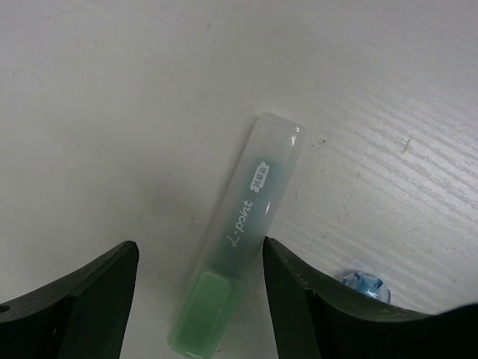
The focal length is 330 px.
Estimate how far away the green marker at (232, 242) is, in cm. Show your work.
Actual size ≈ 11.5 cm
Edge pixels: (185, 356), (285, 119)
Size in pixels = √((285 - 185)² + (356 - 119)²) = 257 px
Distance from the camera = focal length · actual size / size in pixels = 330 · 11.5 / 257 = 14.8 cm
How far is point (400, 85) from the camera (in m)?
0.139
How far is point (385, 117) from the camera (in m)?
0.140
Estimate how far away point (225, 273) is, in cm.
14.4
